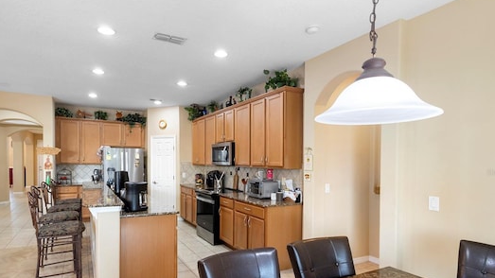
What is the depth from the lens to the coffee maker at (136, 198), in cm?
315.4
